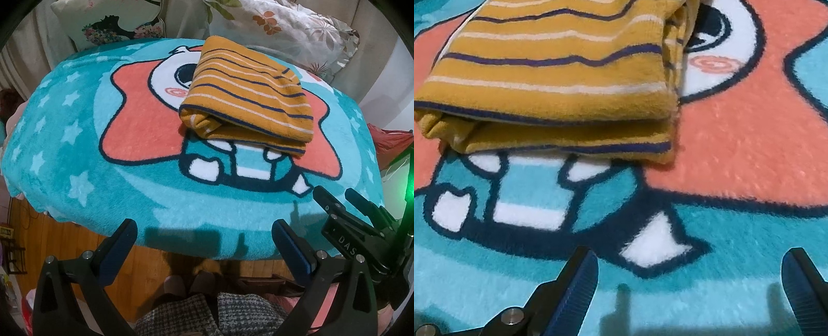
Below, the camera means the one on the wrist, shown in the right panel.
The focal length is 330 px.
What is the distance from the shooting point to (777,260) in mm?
149

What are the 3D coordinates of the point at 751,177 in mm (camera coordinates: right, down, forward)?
(74, 6, 175)

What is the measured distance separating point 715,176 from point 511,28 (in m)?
0.172

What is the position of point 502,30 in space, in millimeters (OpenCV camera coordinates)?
(-90, -97, 209)

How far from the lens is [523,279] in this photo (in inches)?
6.90

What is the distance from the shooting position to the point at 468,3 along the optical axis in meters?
0.375

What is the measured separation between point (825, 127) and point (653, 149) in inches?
4.53

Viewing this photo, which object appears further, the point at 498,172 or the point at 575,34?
the point at 498,172

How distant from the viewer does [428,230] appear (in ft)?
0.674

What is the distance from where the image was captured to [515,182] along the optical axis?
0.683 ft

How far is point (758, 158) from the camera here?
180 millimetres

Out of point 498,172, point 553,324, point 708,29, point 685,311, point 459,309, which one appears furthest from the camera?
point 708,29

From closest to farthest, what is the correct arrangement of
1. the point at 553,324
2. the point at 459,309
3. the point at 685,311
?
the point at 553,324, the point at 685,311, the point at 459,309

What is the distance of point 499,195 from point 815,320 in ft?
0.628

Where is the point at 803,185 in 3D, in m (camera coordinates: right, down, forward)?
(0.104, 0.011, 0.165)

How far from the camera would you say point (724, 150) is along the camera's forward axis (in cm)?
18.8

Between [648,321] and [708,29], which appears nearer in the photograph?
[648,321]

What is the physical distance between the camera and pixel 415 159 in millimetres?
244

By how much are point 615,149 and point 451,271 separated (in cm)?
13.6

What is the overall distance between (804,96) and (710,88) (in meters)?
0.067

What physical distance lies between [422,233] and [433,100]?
0.309 feet

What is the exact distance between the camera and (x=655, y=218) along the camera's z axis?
6.96 inches

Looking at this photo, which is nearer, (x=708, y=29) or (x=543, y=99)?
(x=543, y=99)
